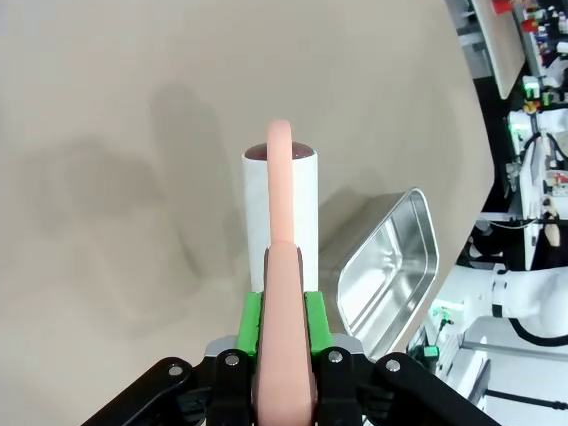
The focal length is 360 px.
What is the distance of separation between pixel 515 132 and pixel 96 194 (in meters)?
1.830

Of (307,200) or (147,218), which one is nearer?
(307,200)

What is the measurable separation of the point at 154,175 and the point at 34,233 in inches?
3.66

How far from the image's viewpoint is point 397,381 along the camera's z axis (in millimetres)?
93

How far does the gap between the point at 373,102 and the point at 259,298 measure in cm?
35.2

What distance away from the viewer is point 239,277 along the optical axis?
0.955 ft

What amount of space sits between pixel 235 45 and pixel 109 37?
11.2 cm

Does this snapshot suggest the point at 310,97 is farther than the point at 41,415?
Yes

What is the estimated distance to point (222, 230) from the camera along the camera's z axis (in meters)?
0.281

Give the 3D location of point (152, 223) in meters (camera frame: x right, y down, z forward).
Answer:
(-0.092, 0.007, 0.242)

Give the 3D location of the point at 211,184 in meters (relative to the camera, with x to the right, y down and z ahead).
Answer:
(-0.056, -0.022, 0.275)

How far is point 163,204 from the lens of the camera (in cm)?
24.8

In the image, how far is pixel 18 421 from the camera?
165 millimetres

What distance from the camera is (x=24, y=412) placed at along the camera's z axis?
6.68 inches

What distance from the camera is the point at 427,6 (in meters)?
0.574

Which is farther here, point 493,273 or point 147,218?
point 493,273

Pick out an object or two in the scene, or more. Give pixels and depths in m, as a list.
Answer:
- roll [280,207]: 0.161 m
- pan [385,273]: 0.431 m

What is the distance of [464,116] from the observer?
65.2 cm
